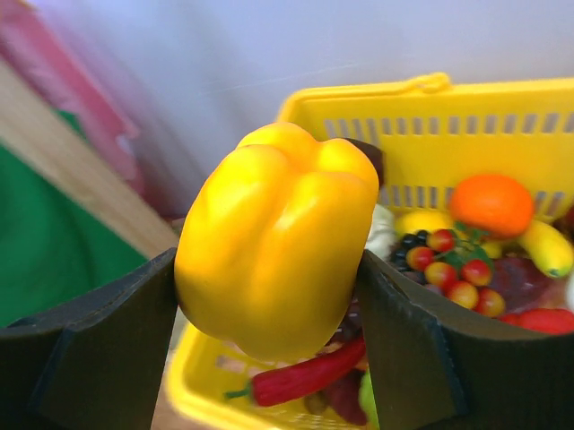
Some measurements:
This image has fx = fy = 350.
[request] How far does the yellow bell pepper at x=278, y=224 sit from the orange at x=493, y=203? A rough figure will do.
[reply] The vector from the orange at x=493, y=203 to the yellow bell pepper at x=278, y=224 has a length of 30 cm.
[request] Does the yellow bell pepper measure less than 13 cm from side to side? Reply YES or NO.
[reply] YES
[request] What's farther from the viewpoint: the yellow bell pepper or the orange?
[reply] Of the yellow bell pepper and the orange, the camera is farther from the orange.
